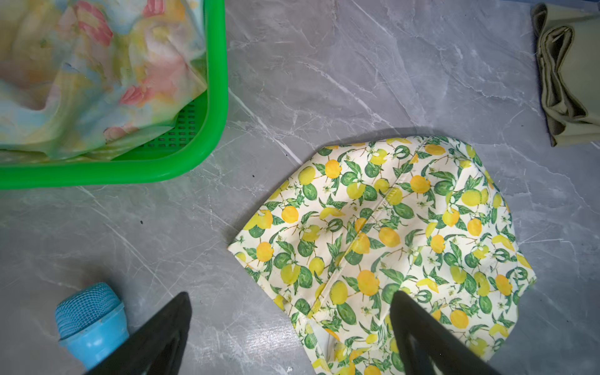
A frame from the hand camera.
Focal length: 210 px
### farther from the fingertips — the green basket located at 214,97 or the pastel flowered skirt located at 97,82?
The pastel flowered skirt

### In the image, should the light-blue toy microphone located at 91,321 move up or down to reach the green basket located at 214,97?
Up

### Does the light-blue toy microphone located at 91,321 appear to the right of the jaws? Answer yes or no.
No

